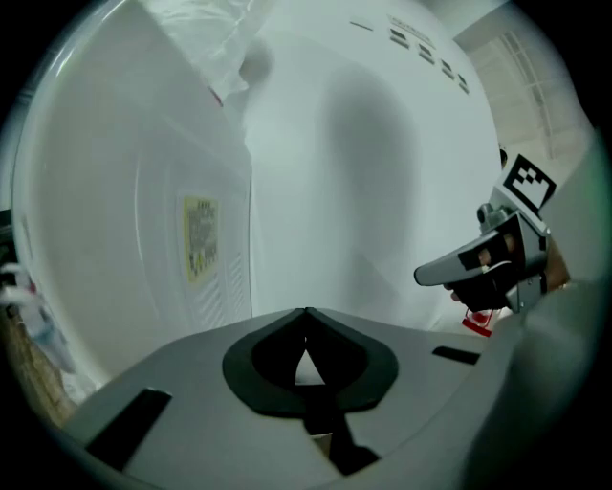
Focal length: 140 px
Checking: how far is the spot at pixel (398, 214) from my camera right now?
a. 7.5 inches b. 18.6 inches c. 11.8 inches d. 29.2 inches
c.
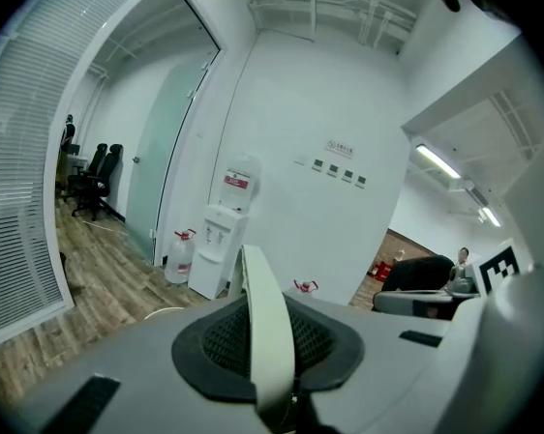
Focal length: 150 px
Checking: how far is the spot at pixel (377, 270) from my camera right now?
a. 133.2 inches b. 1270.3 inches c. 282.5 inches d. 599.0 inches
a.
